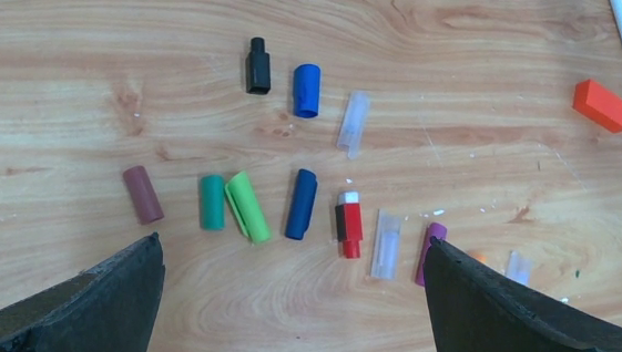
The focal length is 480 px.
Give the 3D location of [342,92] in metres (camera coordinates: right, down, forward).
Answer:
(0.020, -0.056, 0.323)

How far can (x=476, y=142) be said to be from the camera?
0.358 m

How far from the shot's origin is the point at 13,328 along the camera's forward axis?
0.077 meters

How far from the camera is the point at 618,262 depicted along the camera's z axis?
15.27 inches

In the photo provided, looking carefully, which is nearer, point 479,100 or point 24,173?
point 24,173

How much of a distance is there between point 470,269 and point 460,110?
0.263 meters

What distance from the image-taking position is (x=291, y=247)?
0.938ft

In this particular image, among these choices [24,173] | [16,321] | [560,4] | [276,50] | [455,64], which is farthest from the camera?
[560,4]

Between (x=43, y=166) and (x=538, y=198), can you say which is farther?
(x=538, y=198)

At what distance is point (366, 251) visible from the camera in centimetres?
30.4

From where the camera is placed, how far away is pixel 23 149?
9.53 inches

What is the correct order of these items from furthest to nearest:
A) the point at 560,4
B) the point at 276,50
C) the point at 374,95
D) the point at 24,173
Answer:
the point at 560,4
the point at 374,95
the point at 276,50
the point at 24,173

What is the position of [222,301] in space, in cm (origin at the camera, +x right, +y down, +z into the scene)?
(-4.9, 7.0, 26.4)

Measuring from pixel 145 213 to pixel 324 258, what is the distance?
0.356 ft

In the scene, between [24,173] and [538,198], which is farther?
[538,198]

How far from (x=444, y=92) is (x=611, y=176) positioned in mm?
174

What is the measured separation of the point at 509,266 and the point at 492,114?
11.5 cm

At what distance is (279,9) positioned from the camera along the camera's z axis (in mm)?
318

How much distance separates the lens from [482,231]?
0.343 m

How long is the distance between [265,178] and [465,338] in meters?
0.191

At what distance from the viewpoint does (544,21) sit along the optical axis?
0.415m

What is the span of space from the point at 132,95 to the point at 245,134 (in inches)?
2.67

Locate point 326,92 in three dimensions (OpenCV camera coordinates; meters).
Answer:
(0.010, -0.055, 0.318)
